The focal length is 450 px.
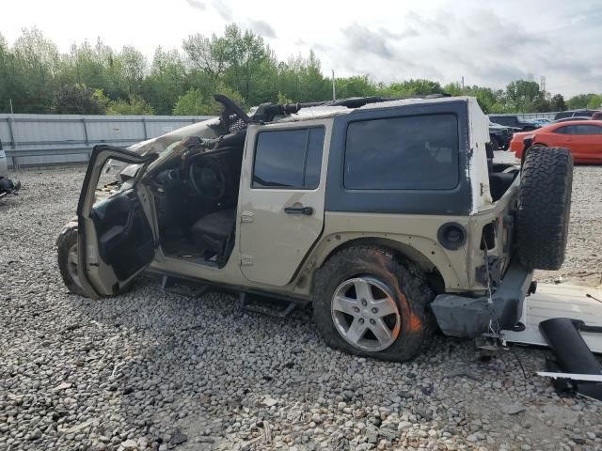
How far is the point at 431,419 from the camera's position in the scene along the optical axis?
2.68m

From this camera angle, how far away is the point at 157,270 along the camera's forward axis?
4.58 meters

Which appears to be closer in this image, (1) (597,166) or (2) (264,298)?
(2) (264,298)

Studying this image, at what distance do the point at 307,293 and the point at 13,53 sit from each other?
43.0m

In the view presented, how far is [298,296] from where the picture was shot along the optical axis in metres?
3.74

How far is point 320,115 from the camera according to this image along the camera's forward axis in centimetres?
352

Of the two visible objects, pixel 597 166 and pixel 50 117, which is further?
pixel 50 117

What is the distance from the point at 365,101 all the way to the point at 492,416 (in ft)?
8.07

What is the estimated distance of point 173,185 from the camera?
4.64m

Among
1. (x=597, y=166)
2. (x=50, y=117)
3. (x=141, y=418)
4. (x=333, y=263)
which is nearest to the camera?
(x=141, y=418)

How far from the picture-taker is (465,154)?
2.87m

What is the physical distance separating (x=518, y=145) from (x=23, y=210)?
48.5 ft

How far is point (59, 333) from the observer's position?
4.06m

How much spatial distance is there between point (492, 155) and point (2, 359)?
4.51 meters

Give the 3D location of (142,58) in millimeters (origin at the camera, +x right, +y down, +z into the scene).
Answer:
(-17130, -18045, 48344)

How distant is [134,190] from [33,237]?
14.8ft

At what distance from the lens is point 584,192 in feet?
31.5

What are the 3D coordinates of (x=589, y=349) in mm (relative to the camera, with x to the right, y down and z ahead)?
(1989, 853, 3086)

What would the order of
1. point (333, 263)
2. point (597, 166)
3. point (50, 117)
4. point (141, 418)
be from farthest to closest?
point (50, 117), point (597, 166), point (333, 263), point (141, 418)

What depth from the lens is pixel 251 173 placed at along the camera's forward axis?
3771mm

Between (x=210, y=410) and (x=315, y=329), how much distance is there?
1278 millimetres

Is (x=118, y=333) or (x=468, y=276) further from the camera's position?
(x=118, y=333)

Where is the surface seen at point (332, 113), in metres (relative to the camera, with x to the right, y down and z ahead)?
(0.24, -0.87, 3.46)
